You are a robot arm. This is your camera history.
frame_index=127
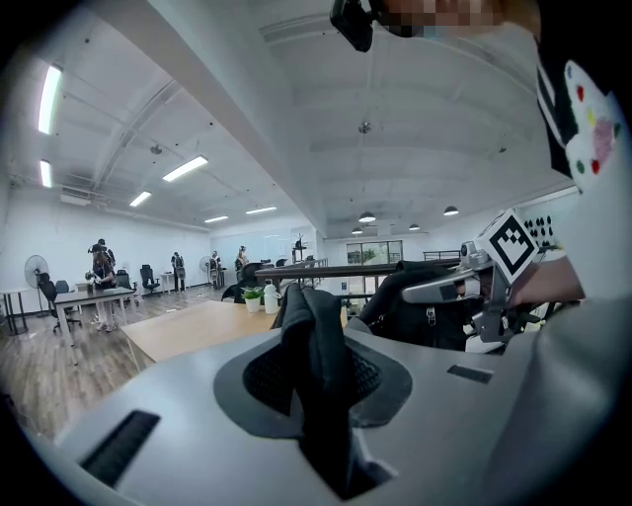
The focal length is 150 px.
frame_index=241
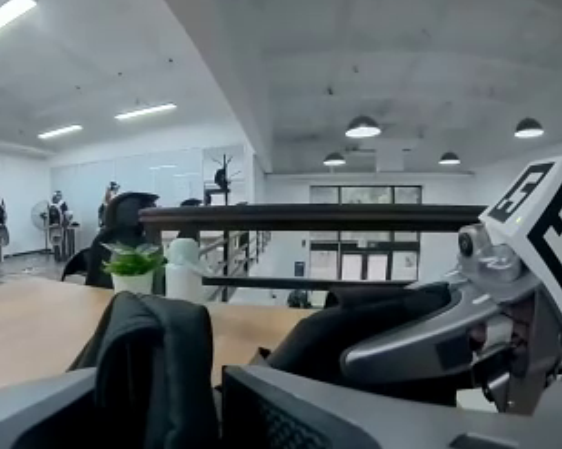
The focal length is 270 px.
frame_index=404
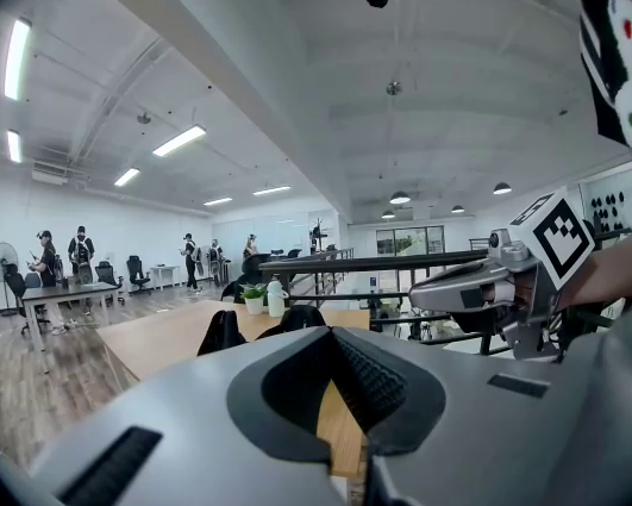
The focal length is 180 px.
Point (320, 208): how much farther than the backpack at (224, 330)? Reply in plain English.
Just about 5.41 meters.
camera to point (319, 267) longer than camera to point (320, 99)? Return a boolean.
False
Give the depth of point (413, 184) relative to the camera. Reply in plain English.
5.95 meters.
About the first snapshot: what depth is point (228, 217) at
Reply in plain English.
Somewhere near 5.90 meters.
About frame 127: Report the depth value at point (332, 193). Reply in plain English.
That's 5.40 meters.
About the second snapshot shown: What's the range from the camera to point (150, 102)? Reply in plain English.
It's roughly 5.11 meters from the lens.
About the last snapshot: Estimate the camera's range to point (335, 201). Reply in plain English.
The depth is 4.09 meters.
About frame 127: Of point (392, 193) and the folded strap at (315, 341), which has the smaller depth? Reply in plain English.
The closer one is the folded strap at (315, 341).
